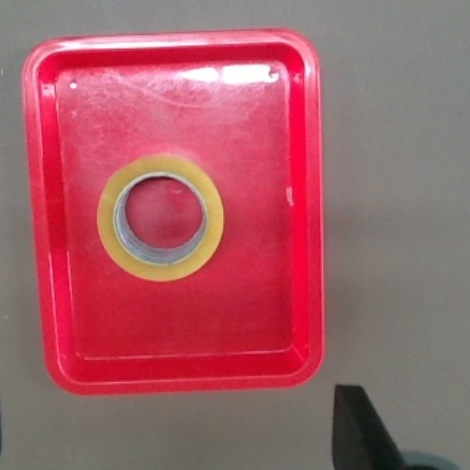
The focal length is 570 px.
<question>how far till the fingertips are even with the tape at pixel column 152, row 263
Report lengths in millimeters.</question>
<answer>340 millimeters</answer>
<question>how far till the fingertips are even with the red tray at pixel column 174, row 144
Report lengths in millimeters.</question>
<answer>389 millimeters</answer>
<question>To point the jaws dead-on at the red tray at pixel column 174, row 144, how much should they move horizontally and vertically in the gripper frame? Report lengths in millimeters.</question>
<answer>Left 19 millimeters, up 60 millimeters</answer>
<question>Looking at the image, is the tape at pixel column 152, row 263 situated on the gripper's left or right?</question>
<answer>Left</answer>
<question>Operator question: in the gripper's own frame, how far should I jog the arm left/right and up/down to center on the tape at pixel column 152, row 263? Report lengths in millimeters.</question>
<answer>Left 37 millimeters, down 44 millimeters</answer>
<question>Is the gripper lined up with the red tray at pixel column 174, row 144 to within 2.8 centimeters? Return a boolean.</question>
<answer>False</answer>
